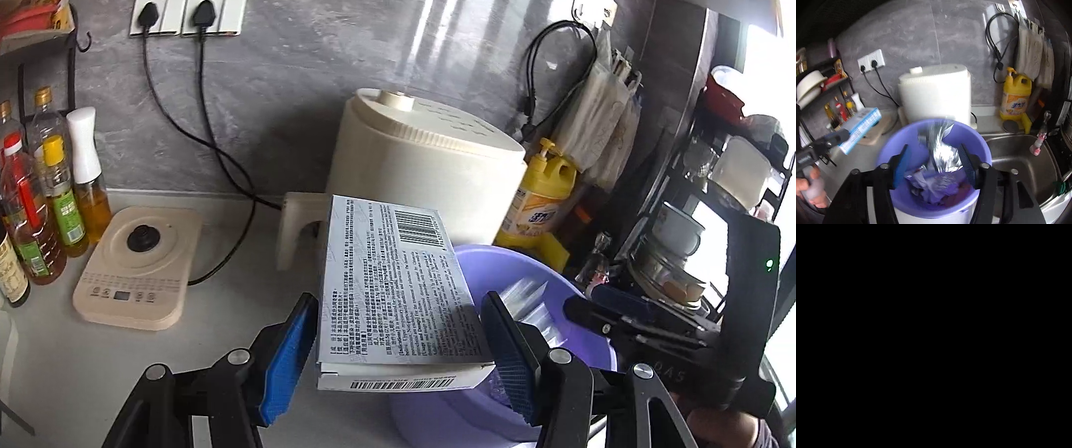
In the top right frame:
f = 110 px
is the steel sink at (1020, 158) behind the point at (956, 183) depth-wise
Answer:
Yes.
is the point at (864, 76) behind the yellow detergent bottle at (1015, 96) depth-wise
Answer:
Yes.
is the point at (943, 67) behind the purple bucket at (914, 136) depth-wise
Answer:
Yes.
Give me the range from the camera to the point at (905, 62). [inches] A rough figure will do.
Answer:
16 inches.
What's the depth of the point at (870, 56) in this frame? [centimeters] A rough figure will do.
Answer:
39 centimeters.
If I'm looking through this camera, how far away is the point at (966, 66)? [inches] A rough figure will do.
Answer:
15 inches.
